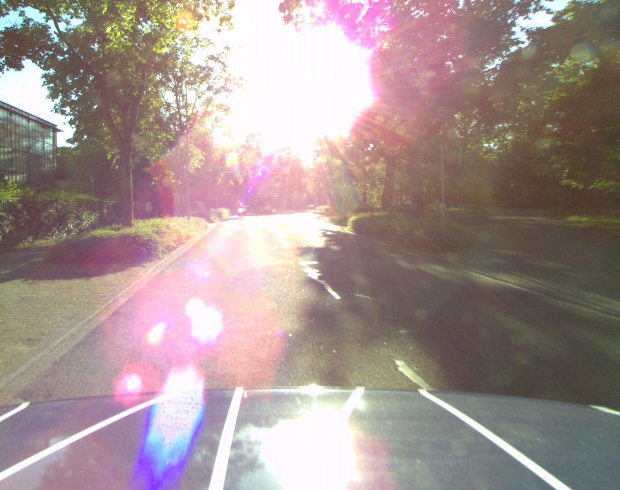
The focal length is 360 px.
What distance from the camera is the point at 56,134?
126 ft

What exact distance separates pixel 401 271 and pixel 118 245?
6.98 meters

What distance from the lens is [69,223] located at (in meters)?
13.8

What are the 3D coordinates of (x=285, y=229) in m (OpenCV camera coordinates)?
(-1.60, -0.90, 20.42)

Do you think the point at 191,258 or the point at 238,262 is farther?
the point at 191,258

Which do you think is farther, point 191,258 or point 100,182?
point 100,182

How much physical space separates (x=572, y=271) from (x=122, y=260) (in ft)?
32.5

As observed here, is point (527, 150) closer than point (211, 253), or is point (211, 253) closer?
point (211, 253)

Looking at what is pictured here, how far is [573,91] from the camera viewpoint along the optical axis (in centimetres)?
1890

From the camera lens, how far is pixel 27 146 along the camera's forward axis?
32.9 metres

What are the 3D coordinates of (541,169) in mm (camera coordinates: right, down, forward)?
(22373, -7793, 40382)

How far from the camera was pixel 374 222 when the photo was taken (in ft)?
55.4

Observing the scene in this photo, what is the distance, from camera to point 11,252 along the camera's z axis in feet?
32.8

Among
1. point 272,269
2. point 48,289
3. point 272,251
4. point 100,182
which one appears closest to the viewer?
point 48,289

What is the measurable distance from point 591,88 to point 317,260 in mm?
15519

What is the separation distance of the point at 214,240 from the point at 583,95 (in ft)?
54.2

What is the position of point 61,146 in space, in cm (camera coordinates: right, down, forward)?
(-3816, -1493, 4731)

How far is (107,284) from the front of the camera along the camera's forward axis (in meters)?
6.83

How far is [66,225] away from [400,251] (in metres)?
13.3

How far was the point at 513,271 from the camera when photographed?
888 centimetres

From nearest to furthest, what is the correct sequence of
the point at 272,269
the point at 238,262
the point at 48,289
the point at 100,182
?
the point at 48,289 → the point at 272,269 → the point at 238,262 → the point at 100,182

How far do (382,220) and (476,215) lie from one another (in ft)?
24.6

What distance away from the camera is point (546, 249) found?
1180 cm
